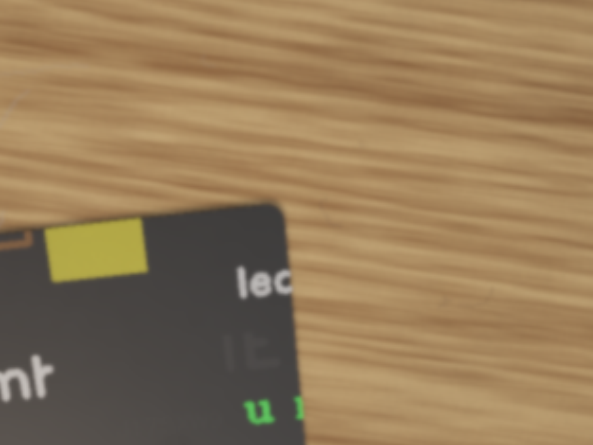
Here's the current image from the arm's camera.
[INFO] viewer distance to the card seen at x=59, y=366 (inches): 6
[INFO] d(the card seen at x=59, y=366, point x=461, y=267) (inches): 3
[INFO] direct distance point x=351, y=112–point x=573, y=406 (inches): 3
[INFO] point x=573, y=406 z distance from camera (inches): 7
